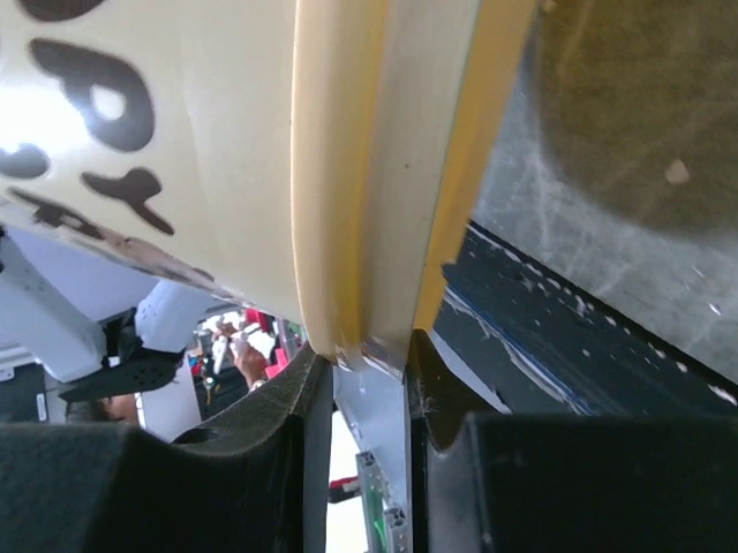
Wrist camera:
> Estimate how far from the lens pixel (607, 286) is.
9.4 inches
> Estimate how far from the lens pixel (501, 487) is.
1.5 inches
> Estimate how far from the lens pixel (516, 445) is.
1.4 inches
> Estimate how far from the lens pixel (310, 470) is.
3.9 inches
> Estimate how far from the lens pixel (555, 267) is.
10.7 inches
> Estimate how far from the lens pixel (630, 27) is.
7.6 inches
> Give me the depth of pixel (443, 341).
17.2 inches
